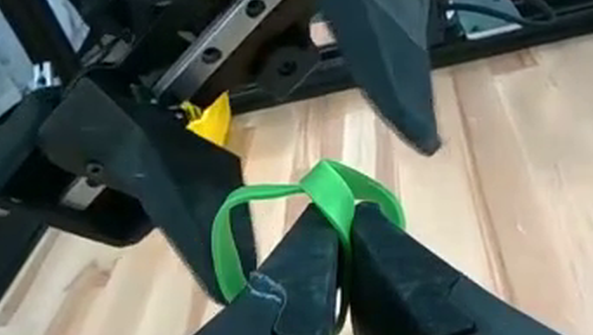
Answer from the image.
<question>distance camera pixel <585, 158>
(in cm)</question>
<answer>About 37.0 cm from the camera.</answer>
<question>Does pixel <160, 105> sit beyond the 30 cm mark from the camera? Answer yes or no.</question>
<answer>no</answer>
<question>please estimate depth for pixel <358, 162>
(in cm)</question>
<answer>About 44.5 cm.</answer>
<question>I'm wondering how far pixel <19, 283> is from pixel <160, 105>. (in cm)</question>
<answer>Somewhere around 35.4 cm.</answer>
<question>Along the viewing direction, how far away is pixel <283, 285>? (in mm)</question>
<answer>Close to 73 mm.</answer>
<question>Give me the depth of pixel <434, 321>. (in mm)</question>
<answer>About 65 mm from the camera.</answer>
